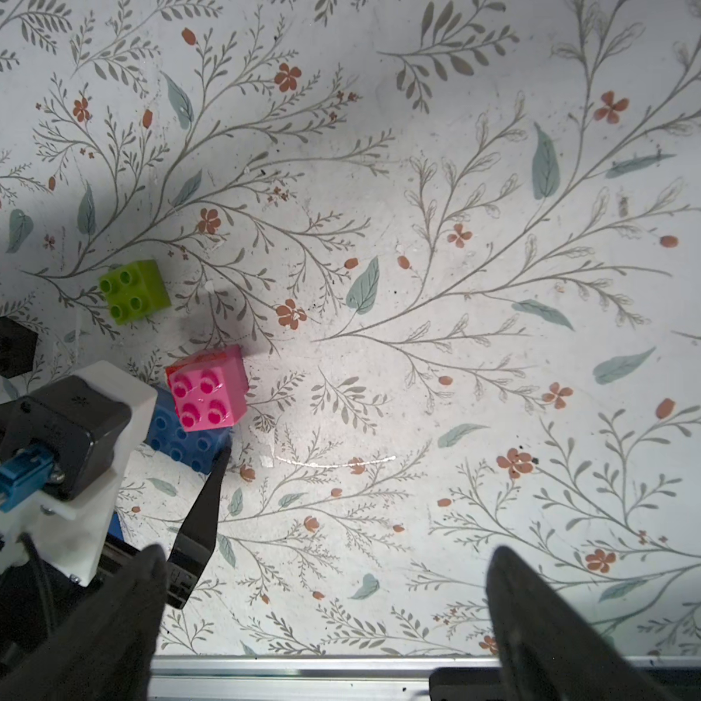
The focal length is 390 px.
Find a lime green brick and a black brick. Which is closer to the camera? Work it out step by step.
Lime green brick: at (133, 291), depth ~ 25.2 cm
Black brick: at (2, 346), depth ~ 28.1 cm
Comparison: 25.2 < 28.1
Closer to the camera: lime green brick
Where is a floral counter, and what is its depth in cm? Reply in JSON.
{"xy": [514, 304], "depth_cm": 22.3}
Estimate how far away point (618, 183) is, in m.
0.20
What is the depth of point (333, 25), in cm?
21.2
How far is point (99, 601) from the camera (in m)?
0.07
